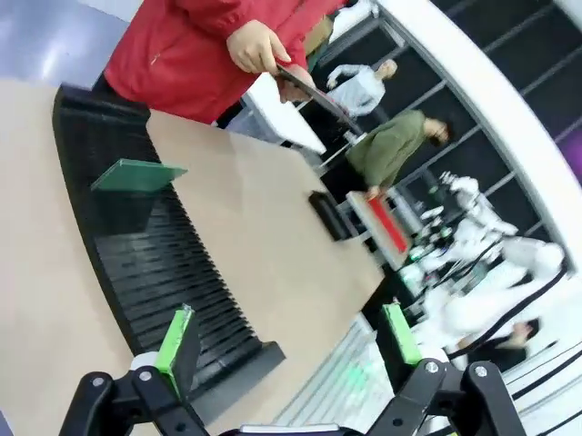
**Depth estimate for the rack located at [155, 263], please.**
Approximately 379 millimeters.

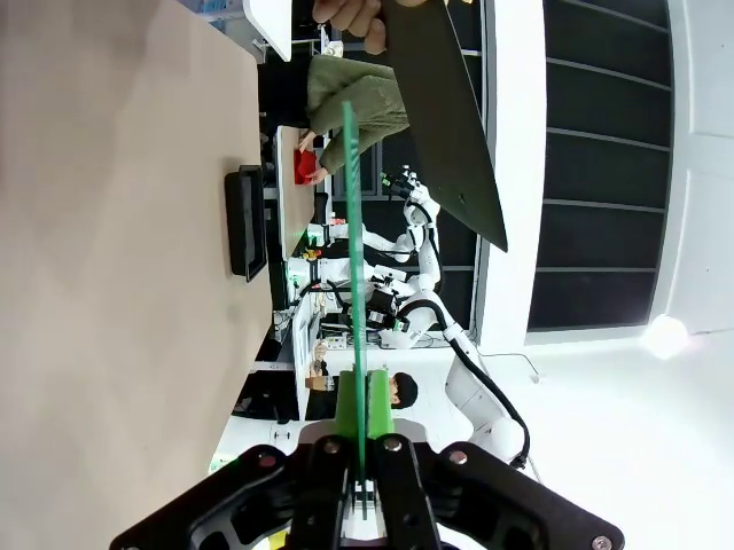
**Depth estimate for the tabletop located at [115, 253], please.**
Approximately 307 millimeters.

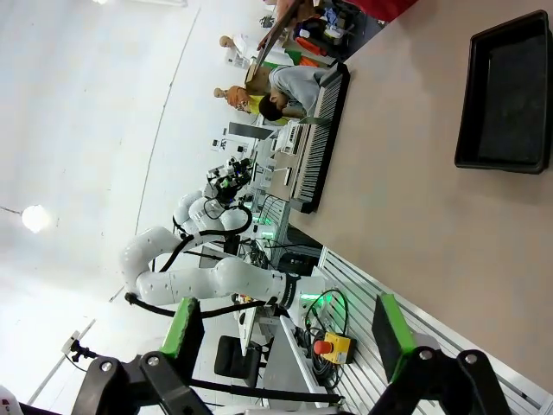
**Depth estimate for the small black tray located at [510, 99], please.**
Approximately 269 millimeters.

